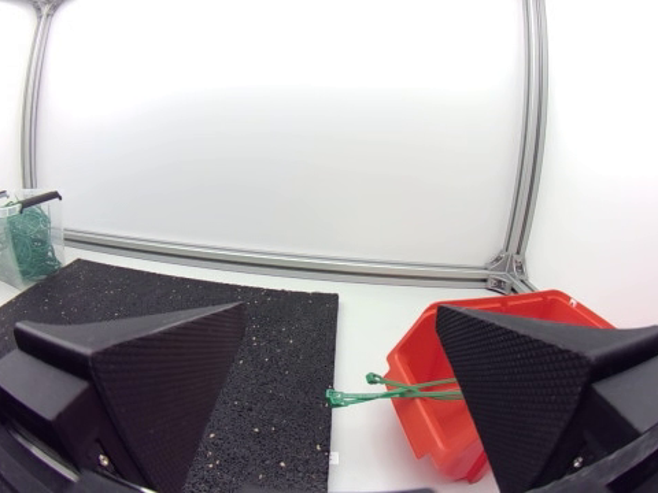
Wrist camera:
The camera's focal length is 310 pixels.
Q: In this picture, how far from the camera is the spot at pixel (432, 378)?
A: Around 31.2 cm
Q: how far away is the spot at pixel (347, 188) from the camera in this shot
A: Around 60.4 cm
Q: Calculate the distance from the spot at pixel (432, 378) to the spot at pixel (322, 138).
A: Around 46.0 cm
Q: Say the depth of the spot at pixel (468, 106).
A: Around 53.1 cm
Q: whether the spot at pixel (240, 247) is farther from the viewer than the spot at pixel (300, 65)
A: Yep
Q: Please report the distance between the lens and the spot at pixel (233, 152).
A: Around 59.3 cm
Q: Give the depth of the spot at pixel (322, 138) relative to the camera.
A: Around 57.6 cm
